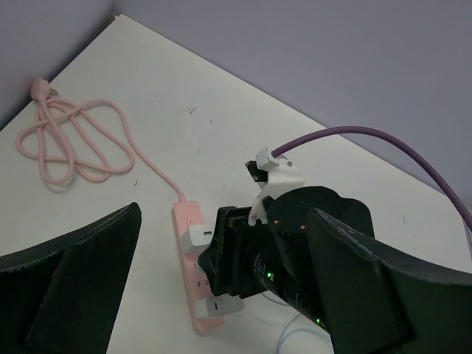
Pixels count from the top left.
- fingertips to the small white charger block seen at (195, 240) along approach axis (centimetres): 11.3
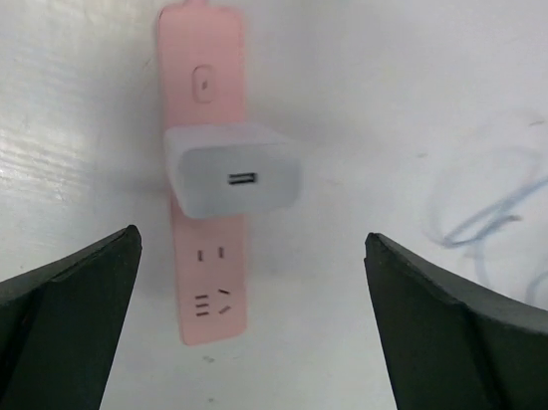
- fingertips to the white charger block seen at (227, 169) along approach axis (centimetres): 3.1
